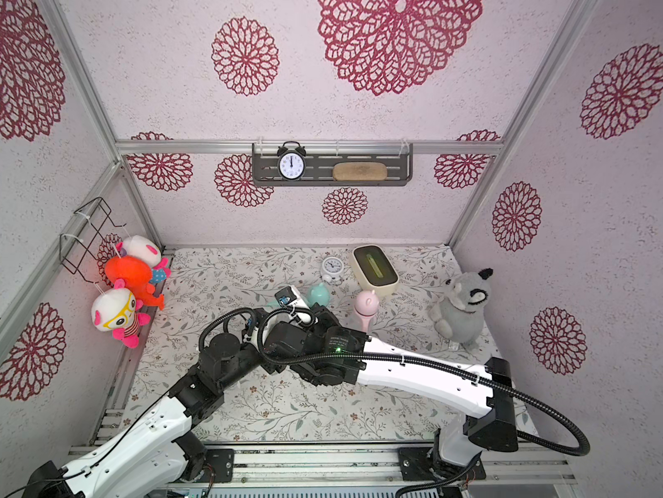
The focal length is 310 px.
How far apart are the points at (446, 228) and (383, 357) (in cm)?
95.0
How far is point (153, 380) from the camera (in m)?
0.892
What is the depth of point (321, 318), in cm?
60.5
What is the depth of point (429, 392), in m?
0.448
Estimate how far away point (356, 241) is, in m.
1.271
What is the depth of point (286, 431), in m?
0.810
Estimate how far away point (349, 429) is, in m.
0.811
